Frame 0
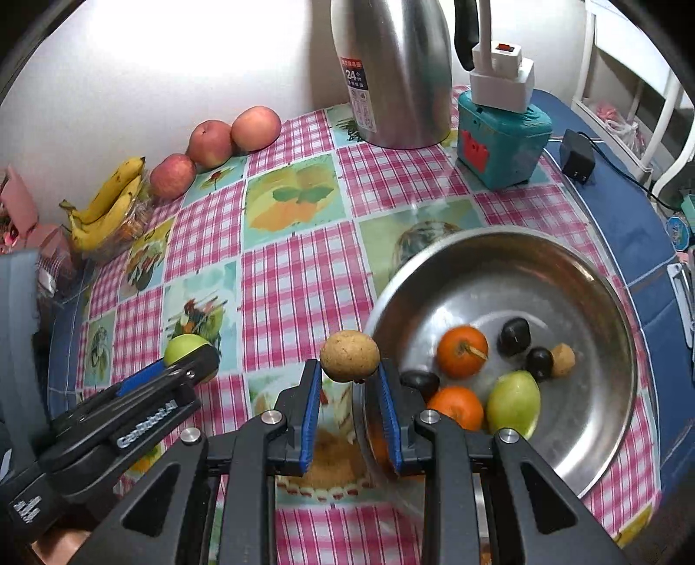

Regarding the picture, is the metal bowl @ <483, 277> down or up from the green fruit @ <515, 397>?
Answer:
Up.
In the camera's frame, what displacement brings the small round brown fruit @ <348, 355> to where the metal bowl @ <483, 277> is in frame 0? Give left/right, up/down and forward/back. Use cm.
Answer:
10.9 centimeters to the right; 4.1 centimeters up; 8.4 centimeters forward.
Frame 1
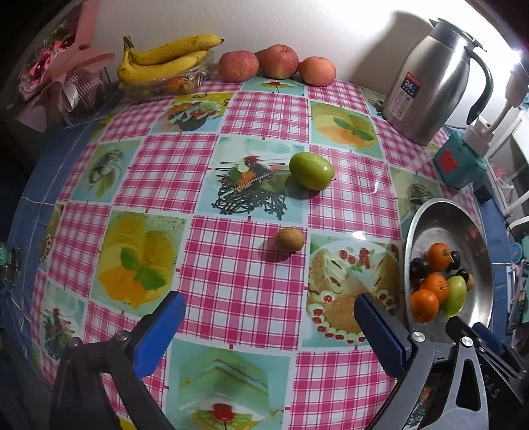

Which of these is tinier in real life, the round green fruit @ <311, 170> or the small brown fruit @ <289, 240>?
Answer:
The small brown fruit.
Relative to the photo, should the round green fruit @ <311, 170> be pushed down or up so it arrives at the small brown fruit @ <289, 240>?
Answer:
Down.
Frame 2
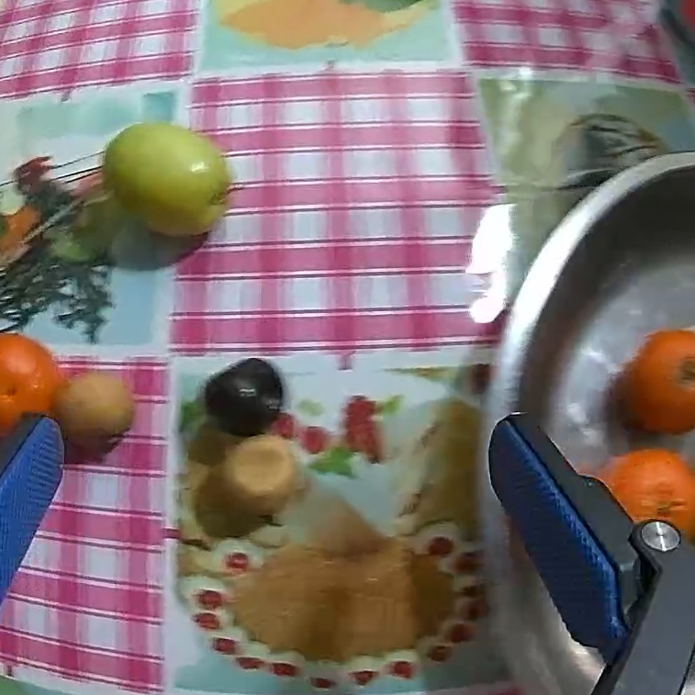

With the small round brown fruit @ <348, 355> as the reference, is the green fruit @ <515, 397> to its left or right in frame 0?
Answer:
Right.
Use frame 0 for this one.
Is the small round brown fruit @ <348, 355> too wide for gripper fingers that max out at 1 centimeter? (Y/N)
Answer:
Y.
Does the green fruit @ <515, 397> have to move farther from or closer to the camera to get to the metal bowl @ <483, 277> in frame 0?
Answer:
Farther.
